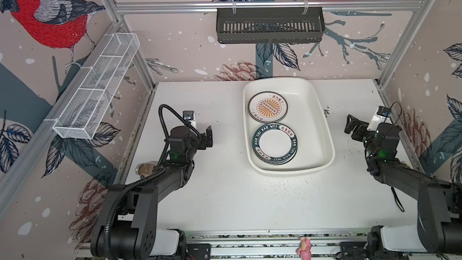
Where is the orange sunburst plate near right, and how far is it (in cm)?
(264, 106), 111.7 cm
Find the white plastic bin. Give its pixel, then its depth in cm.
(316, 152), 96.7 cm
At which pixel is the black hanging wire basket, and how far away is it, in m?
(238, 29), 1.074 m
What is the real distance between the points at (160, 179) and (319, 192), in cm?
58.2
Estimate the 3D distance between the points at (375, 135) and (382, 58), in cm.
60.2
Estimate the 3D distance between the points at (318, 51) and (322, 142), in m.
0.440
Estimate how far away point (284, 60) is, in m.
1.193
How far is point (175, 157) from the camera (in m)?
0.715
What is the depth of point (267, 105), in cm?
111.8
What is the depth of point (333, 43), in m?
1.112
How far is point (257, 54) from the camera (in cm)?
116.2
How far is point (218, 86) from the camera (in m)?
1.273
